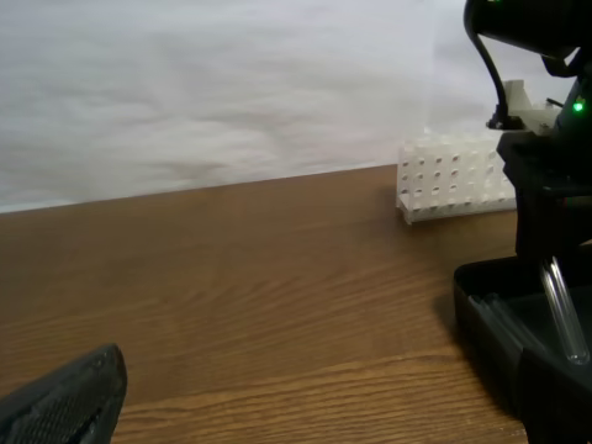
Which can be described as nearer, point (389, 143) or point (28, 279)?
point (28, 279)

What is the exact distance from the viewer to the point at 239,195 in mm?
597

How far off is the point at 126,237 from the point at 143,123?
0.562 ft

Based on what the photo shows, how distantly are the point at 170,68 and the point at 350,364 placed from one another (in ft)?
1.478

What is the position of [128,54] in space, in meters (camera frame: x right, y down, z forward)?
(-0.218, -0.220, 0.536)

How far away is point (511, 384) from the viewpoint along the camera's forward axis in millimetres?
256

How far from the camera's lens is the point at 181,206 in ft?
1.901

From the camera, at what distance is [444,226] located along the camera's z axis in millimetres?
474

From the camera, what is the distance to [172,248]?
0.484 m

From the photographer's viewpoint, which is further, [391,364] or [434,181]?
[434,181]

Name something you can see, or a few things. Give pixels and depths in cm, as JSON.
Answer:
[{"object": "pale wall", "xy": [178, 85], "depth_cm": 56.0}, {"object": "rack", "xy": [449, 179], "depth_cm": 46.6}, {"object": "tray", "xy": [487, 313], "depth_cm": 28.8}]

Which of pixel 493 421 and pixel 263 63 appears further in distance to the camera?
pixel 263 63

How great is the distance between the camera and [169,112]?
1.891 feet

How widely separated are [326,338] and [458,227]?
23.4cm

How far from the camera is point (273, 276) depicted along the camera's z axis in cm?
41.9

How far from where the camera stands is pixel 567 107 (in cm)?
24.4

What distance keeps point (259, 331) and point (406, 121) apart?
1.390 ft

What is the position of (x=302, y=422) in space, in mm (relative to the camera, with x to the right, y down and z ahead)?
(5, 137, 271)
